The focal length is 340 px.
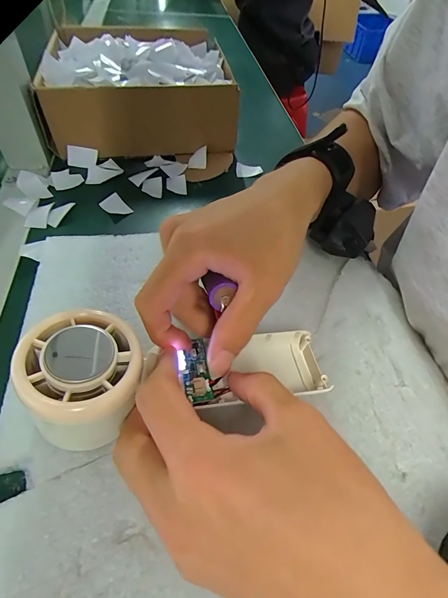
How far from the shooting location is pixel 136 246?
0.274 metres

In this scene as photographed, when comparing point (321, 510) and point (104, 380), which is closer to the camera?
point (321, 510)

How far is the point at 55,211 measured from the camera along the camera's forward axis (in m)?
0.308

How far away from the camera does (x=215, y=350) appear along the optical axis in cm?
17.4

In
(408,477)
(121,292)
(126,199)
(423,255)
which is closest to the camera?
(408,477)

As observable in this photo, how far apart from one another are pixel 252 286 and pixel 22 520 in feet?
0.514

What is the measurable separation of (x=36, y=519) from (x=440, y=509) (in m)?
0.195

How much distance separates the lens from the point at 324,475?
12.1cm

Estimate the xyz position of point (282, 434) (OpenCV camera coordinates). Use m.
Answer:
(0.023, 0.054, 0.133)

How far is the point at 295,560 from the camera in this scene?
107 mm

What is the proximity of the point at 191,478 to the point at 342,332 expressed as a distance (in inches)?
6.12

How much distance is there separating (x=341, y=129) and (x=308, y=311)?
135 millimetres

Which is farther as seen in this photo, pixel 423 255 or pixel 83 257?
pixel 83 257

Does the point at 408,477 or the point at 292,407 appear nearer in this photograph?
the point at 292,407

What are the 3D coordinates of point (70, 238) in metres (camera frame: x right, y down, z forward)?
(-0.126, -0.050, 0.276)

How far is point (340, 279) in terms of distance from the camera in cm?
26.3

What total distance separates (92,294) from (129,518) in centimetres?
14.4

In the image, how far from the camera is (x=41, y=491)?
165 millimetres

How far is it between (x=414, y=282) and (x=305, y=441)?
14.3cm

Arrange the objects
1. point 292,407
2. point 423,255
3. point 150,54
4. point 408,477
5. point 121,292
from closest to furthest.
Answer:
point 292,407 → point 408,477 → point 423,255 → point 121,292 → point 150,54

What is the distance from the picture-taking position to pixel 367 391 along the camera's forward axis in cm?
20.3

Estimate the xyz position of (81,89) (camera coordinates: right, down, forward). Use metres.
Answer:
(-0.136, -0.201, 0.321)

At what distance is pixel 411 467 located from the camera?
0.177 m
